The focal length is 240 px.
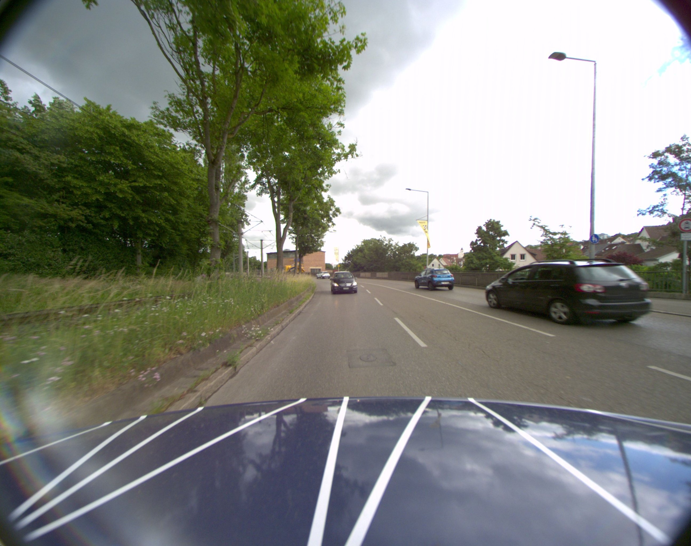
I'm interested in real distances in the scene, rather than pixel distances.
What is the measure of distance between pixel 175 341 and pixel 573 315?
8.05 metres

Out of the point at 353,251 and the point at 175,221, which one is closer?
the point at 175,221

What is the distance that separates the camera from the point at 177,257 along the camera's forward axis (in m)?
28.1

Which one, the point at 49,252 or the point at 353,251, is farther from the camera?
the point at 353,251

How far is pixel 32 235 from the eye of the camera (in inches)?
549

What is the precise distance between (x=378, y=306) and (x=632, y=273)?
25.5 ft

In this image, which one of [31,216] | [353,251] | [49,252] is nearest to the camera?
[31,216]

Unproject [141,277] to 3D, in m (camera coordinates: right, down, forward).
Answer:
(-17.09, 0.13, 20.24)

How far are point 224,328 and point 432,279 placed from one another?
1389 cm

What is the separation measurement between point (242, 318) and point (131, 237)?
2612 cm

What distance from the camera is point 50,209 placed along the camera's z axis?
14.3 metres

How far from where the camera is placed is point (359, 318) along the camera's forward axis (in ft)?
28.2

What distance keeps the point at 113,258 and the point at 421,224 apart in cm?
2834

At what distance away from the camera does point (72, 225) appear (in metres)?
15.3

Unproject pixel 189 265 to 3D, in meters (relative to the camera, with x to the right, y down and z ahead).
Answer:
(-20.46, -1.33, 31.52)

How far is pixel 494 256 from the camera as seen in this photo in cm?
2618

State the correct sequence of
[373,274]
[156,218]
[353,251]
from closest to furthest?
[156,218] < [373,274] < [353,251]

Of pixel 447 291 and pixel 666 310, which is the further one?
pixel 447 291

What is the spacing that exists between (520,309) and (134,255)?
2797 centimetres

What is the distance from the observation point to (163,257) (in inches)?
982

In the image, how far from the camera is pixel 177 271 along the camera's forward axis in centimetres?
2842

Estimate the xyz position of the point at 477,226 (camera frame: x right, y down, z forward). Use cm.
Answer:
(1540, -581, 2858)

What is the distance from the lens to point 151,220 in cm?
1895
